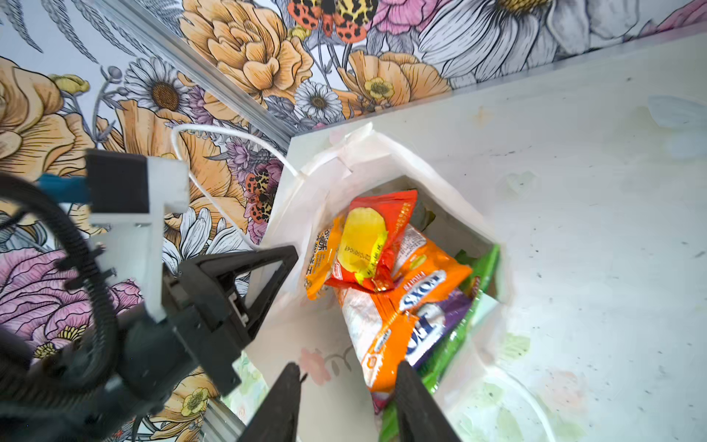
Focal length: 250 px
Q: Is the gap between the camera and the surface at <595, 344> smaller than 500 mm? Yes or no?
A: Yes.
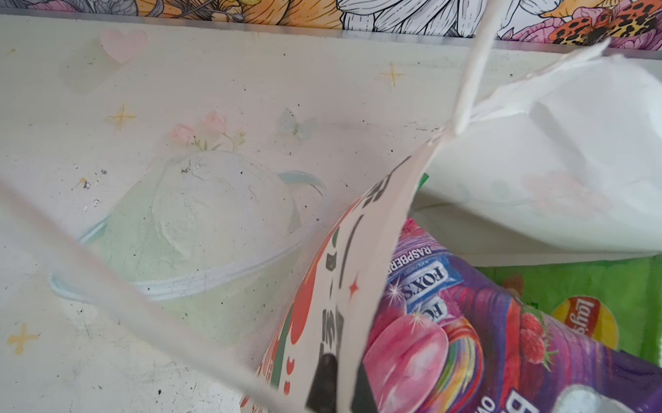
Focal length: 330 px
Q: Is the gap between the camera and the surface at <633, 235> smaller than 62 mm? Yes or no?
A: No.
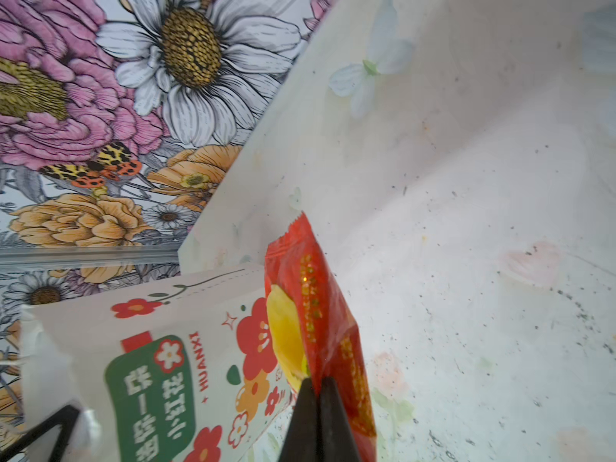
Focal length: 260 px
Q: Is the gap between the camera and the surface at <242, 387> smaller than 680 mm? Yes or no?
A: Yes.
